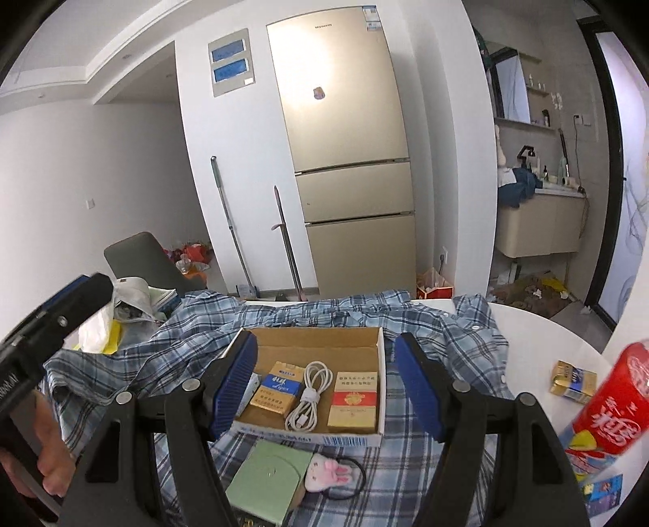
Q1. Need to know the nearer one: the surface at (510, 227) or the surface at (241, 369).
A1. The surface at (241, 369)

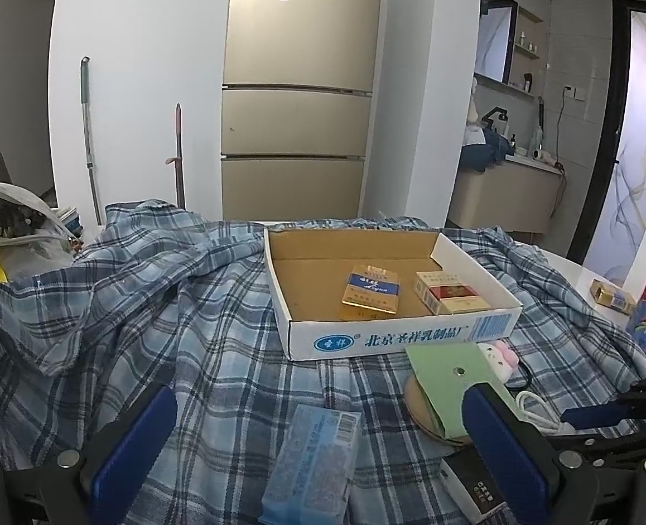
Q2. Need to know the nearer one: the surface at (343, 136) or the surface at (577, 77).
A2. The surface at (343, 136)

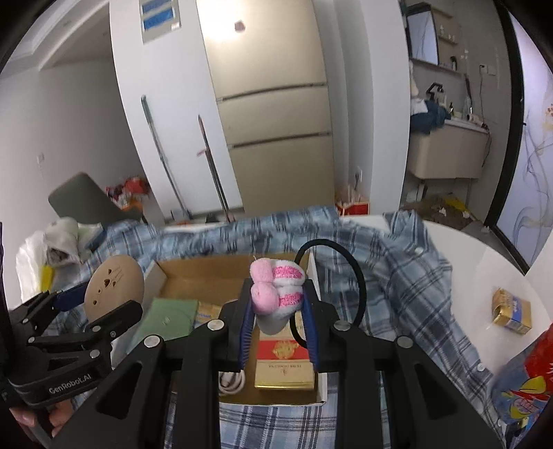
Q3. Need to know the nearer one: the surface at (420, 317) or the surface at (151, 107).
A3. The surface at (420, 317)

